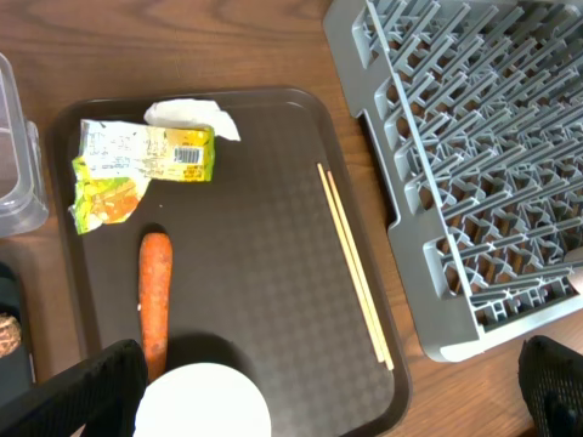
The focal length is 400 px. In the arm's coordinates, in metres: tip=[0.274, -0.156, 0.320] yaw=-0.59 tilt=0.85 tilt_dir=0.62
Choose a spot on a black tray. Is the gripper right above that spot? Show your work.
Black tray: pixel (266, 316)
Going straight down, the gripper lands at: (204, 351)
Error right in the picture: about 0.058 m
Error up in the picture: about 0.035 m
Picture right, in the arm's axes = (cos(yaw), sin(yaw)) = (cos(-0.59), sin(-0.59)) = (0.831, -0.556)
Picture up, in the arm's axes = (-sin(yaw), cos(yaw)) = (0.556, 0.831)
Move = error right * picture right + error up * picture up = 0.058 * (0.831, -0.556) + 0.035 * (0.556, 0.831) = (0.068, -0.003) m
Target = tip + move = (0.274, -0.156) + (0.068, -0.003) = (0.342, -0.159) m
Distance to move = sqrt(0.068^2 + (-0.003)^2) = 0.068 m
Lined up (within 0.02 m)? 0.068 >= 0.02, so no
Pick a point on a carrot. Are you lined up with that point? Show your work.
Carrot: pixel (156, 255)
Going straight down, the gripper lands at: (204, 351)
Error right in the picture: about -0.055 m
Error up in the picture: about 0.084 m
Picture right, in the arm's axes = (cos(yaw), sin(yaw)) = (cos(-0.59), sin(-0.59)) = (0.831, -0.556)
Picture up, in the arm's axes = (-sin(yaw), cos(yaw)) = (0.556, 0.831)
Move = error right * picture right + error up * picture up = -0.055 * (0.831, -0.556) + 0.084 * (0.556, 0.831) = (0.001, 0.100) m
Target = tip + move = (0.274, -0.156) + (0.001, 0.100) = (0.275, -0.056) m
Distance to move = sqrt(0.001^2 + 0.100^2) = 0.100 m
Lined up (within 0.02 m)? 0.100 >= 0.02, so no
